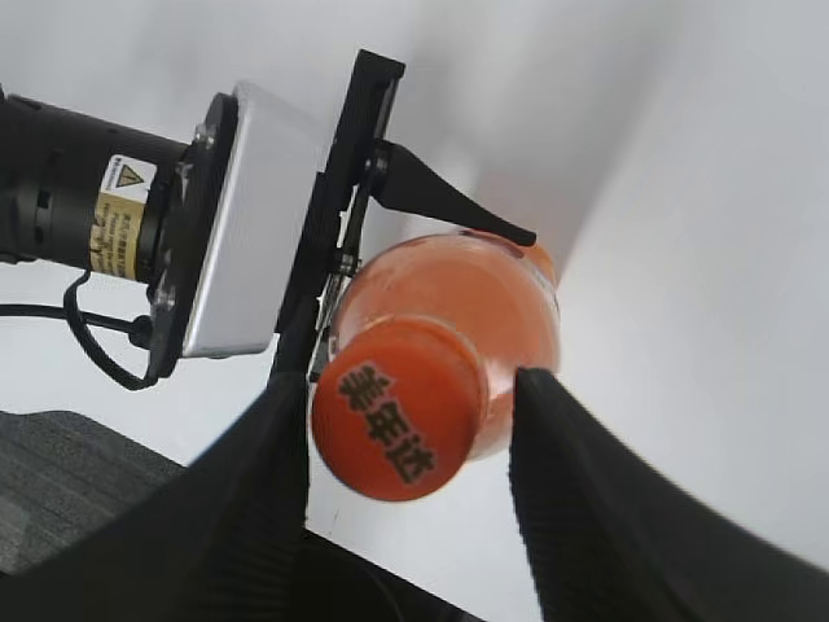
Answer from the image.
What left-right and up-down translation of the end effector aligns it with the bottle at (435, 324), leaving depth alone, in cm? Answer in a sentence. That's 0.5 cm right and 1.8 cm up.
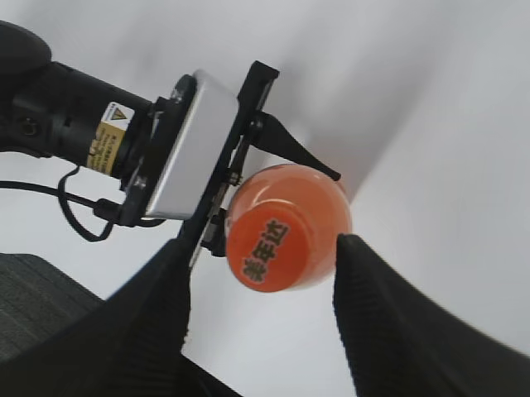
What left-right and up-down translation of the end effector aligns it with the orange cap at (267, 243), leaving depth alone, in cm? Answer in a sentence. That's 0.2 cm right and 0.0 cm up.
